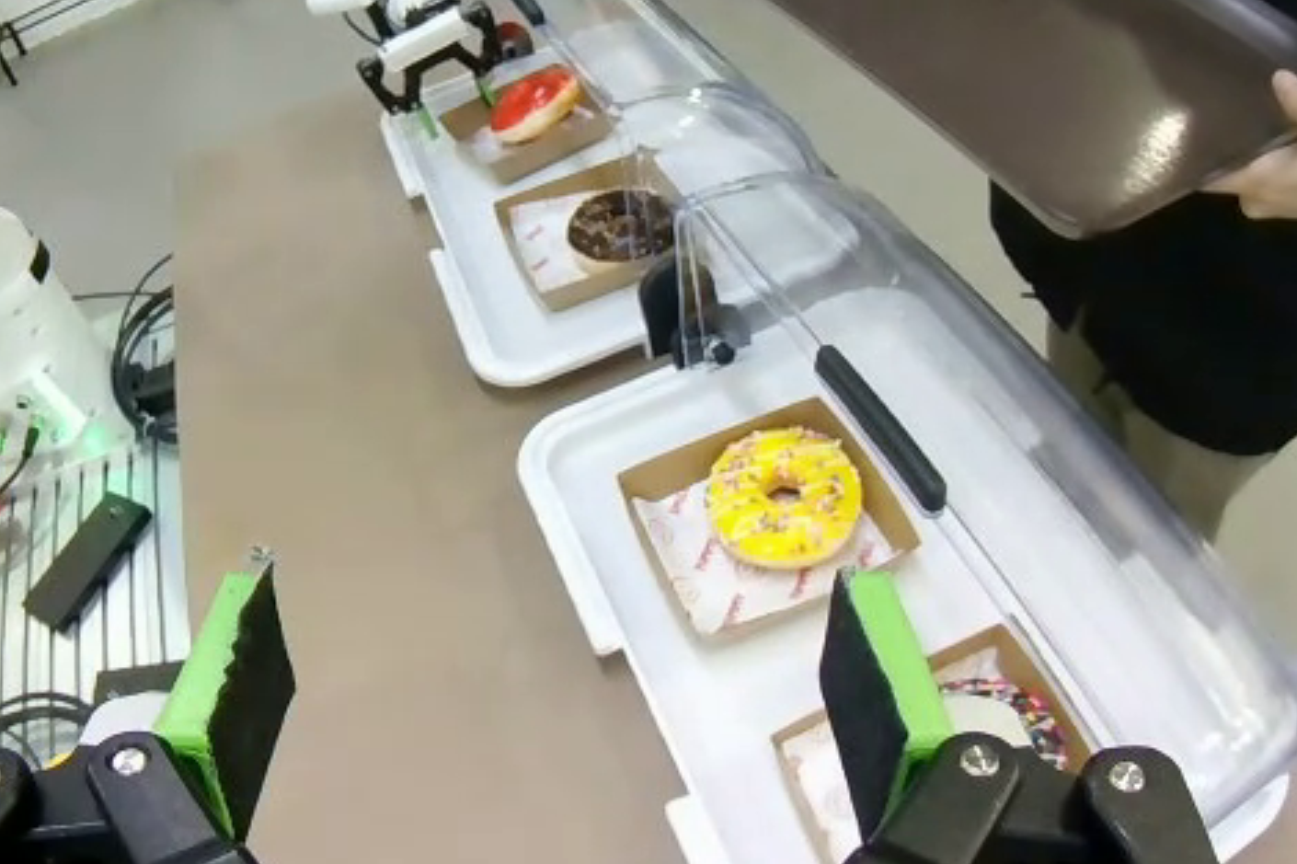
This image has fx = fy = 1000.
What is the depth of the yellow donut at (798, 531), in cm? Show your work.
True span ≈ 9.1 cm
Opposite edges: (707, 499), (859, 499)
Span in pixels = 859 − 707 = 152 px
Depth = focal length × true span ÷ span in pixels = 1000 × 9.1 ÷ 152 = 59.9 cm
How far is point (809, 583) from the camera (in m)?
0.546
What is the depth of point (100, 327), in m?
1.146
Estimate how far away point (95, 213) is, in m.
2.791
